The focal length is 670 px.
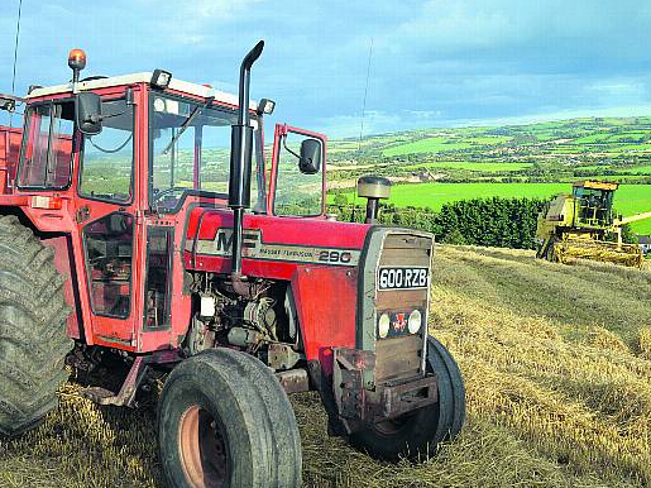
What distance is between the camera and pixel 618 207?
1708 inches

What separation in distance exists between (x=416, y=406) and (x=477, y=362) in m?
3.25

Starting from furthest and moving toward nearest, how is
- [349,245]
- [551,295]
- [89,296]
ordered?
[551,295]
[89,296]
[349,245]

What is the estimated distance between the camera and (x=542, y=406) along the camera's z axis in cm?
561

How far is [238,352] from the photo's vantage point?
3.74 meters

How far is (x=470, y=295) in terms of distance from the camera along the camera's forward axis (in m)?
13.7

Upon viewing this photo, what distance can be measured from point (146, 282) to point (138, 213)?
46 cm

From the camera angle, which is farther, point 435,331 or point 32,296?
point 435,331

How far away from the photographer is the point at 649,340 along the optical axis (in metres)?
8.77

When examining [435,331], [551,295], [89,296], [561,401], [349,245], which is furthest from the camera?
[551,295]

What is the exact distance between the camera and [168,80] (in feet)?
14.0

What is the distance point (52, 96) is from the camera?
4944mm

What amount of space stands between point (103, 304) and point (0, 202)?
991mm

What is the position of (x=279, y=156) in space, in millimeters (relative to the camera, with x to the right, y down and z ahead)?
(-337, -654, 5002)

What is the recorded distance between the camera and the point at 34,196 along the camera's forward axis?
4504 millimetres

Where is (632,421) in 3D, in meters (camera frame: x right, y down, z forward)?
(2.49, 1.44, 5.34)

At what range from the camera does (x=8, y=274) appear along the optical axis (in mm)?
4348

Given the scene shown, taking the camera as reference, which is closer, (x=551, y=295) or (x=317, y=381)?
(x=317, y=381)

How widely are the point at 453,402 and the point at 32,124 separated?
3.67 m

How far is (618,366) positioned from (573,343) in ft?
5.13

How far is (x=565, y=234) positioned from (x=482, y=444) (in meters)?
19.2

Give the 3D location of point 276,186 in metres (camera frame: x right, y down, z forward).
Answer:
(-0.37, -0.44, 5.09)

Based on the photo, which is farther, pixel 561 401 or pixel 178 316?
pixel 561 401
